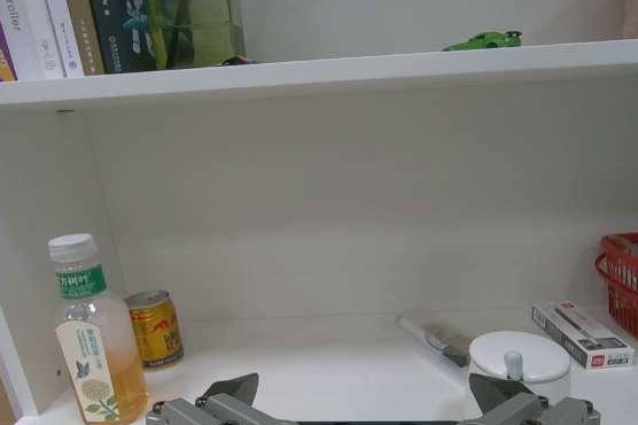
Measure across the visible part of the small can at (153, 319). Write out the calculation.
Real size ≈ 10.0 cm
Edge pixels: (146, 291), (166, 365)
Size in the image = √((166 - 146)² + (365 - 291)²) = 77 px
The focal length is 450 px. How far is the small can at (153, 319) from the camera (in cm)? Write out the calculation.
Depth = focal length · real size / size in the image = 450 · 10.0 / 77 = 58.4 cm
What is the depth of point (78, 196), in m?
0.605
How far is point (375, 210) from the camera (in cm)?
66.5
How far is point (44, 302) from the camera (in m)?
0.531
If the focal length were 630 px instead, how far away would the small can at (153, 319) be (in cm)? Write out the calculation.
Depth = focal length · real size / size in the image = 630 · 10.0 / 77 = 81.8 cm
